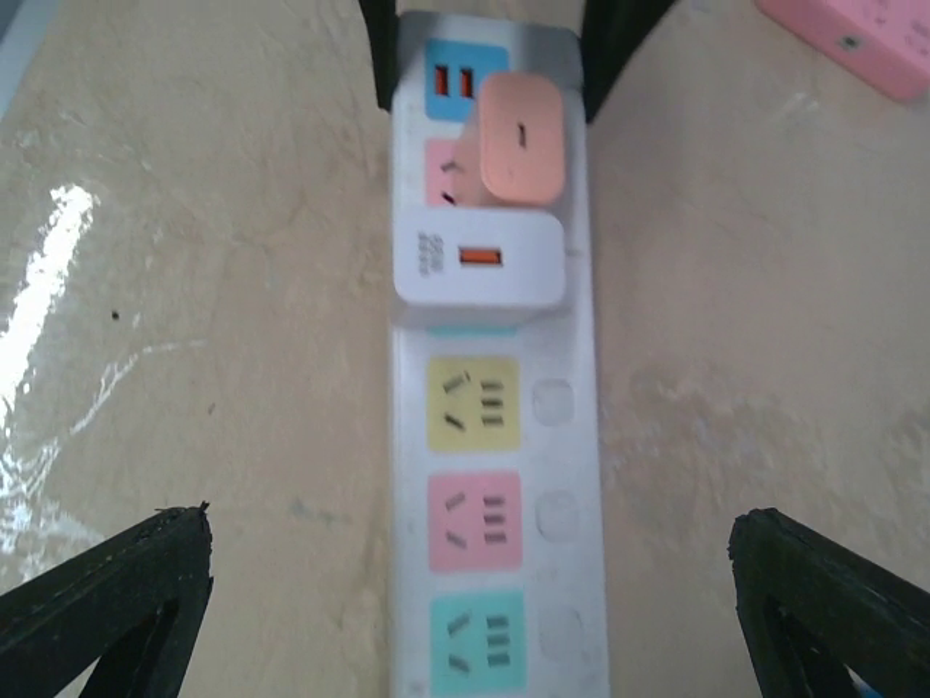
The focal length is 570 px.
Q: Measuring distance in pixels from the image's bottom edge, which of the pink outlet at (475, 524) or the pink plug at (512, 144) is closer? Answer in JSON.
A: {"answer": "the pink outlet"}
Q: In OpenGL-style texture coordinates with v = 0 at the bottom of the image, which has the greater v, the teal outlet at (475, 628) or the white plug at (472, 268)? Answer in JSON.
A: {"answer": "the white plug"}
